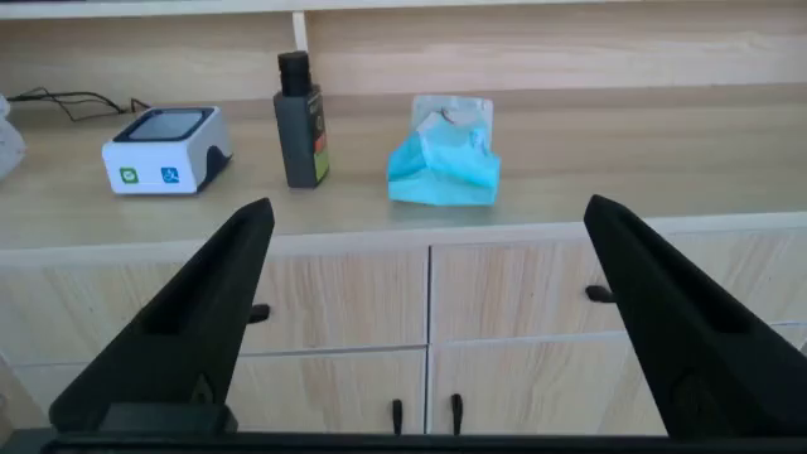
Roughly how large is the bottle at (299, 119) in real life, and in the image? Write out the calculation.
Real span ≈ 13.3 cm
Edges: (293, 52), (306, 187)
Apparent span = √((306 - 293)² + (187 - 52)²) = 136 px
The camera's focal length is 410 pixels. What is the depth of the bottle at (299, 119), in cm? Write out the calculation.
Depth = focal length · real span / apparent span = 410 · 13.3 / 136 = 40.1 cm
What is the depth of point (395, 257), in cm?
39.3
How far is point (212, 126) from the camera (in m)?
0.476
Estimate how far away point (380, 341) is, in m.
0.460
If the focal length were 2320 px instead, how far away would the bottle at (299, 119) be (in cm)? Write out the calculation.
Depth = focal length · real span / apparent span = 2320 · 13.3 / 136 = 226.9 cm
